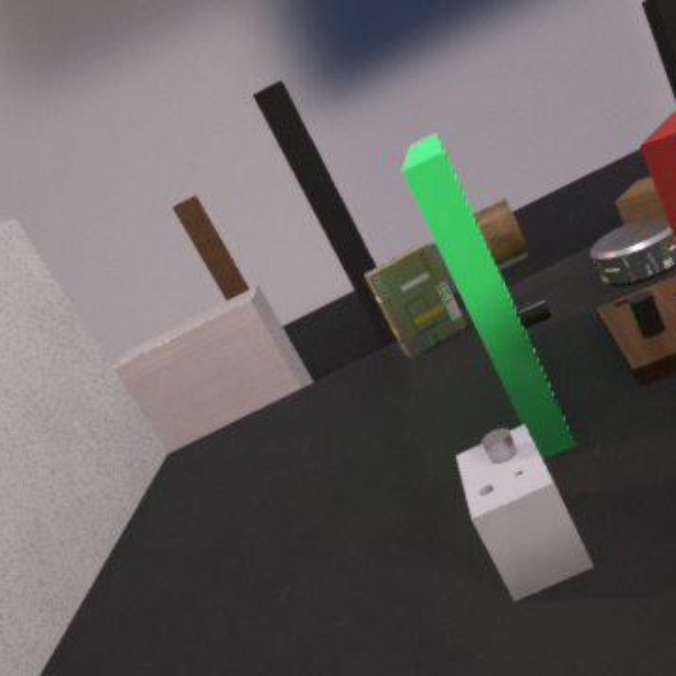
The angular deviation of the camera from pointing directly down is 76°.
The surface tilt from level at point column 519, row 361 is 90°.
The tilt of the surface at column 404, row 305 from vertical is 0°.
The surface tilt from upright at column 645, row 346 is 89°.
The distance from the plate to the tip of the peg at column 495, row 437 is 0.01 metres.
